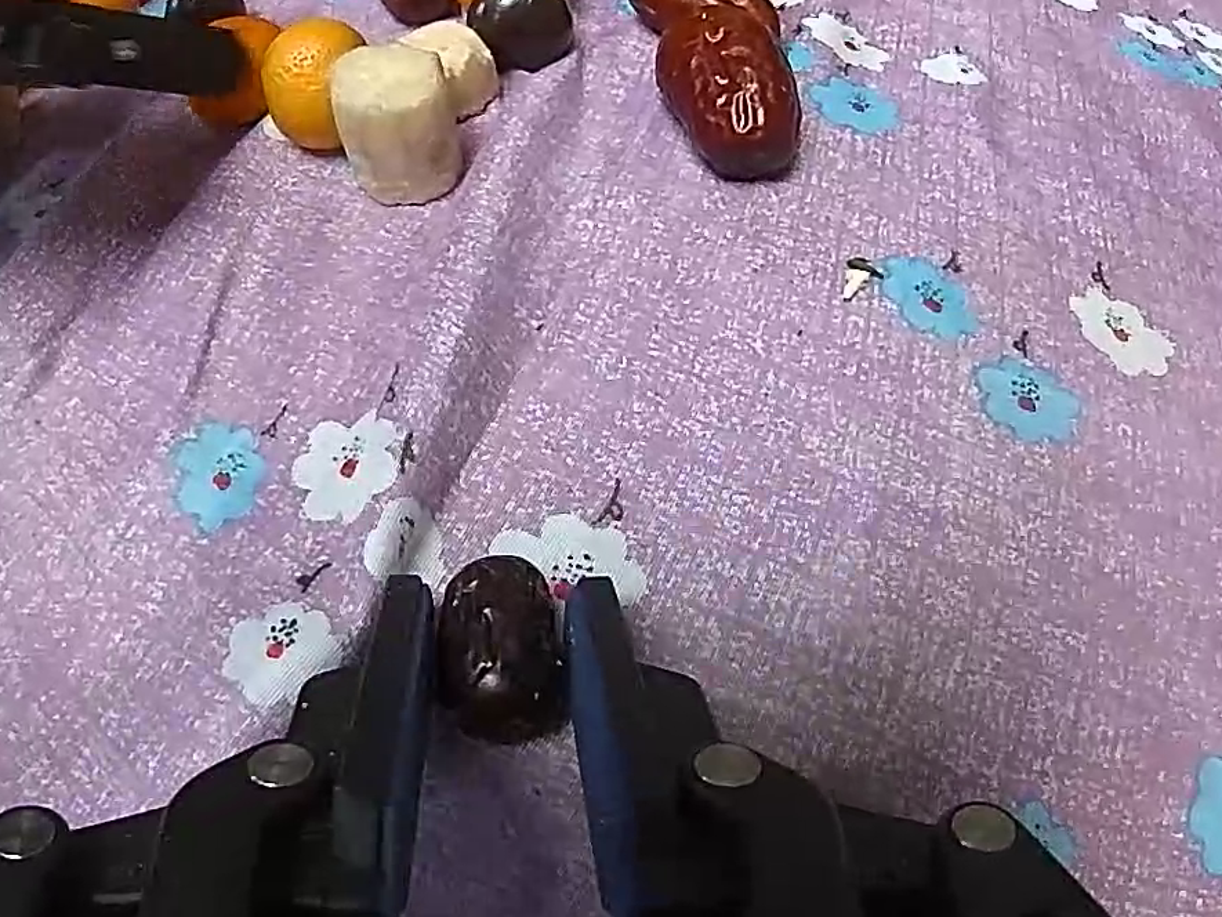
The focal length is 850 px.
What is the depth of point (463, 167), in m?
0.202
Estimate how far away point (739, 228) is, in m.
0.181
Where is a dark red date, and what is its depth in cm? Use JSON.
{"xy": [499, 666], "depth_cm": 11.2}
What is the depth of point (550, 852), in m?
0.107
